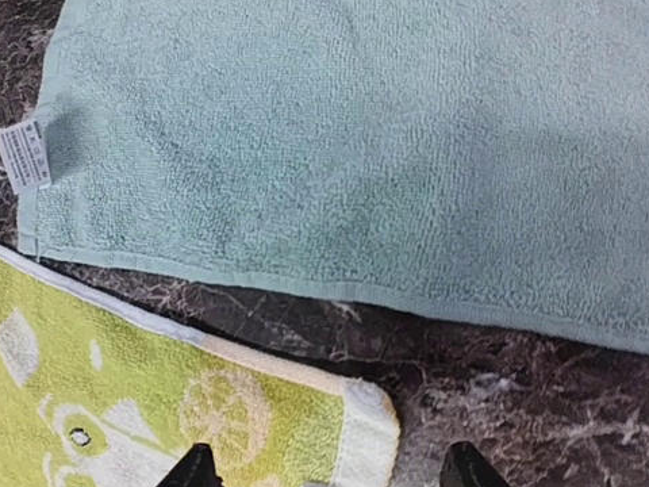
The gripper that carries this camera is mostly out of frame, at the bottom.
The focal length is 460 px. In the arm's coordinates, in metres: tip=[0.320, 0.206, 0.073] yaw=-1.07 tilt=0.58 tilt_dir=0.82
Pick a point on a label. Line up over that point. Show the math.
Label: pixel (19, 142)
Going straight down, the gripper lands at: (364, 405)
Error right in the image ≈ -0.139 m
Error up in the image ≈ 0.096 m
Image right, in the arm's axes = (cos(yaw), sin(yaw)) = (cos(-1.07), sin(-1.07)) = (0.480, -0.877)
Image up, in the arm's axes = (-sin(yaw), cos(yaw)) = (0.877, 0.480)
Move = error right * image right + error up * image up = -0.139 * (0.480, -0.877) + 0.096 * (0.877, 0.480) = (0.017, 0.168) m
New position = tip + move = (0.320, 0.206) + (0.017, 0.168) = (0.337, 0.374) m
Distance to move = sqrt(0.017^2 + 0.168^2) = 0.169 m
Lined up to begin with (within 0.02 m)? 0.169 >= 0.02, so no
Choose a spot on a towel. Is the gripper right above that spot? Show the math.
Towel: pixel (496, 115)
Going straight down, the gripper lands at: (364, 405)
Error right in the image ≈ 0.046 m
Error up in the image ≈ 0.096 m
Image right, in the arm's axes = (cos(yaw), sin(yaw)) = (cos(-1.07), sin(-1.07)) = (0.480, -0.877)
Image up, in the arm's axes = (-sin(yaw), cos(yaw)) = (0.877, 0.480)
Move = error right * image right + error up * image up = 0.046 * (0.480, -0.877) + 0.096 * (0.877, 0.480) = (0.106, 0.006) m
New position = tip + move = (0.320, 0.206) + (0.106, 0.006) = (0.426, 0.212) m
Distance to move = sqrt(0.106^2 + 0.006^2) = 0.106 m
Lined up (within 0.02 m)? 0.106 >= 0.02, so no
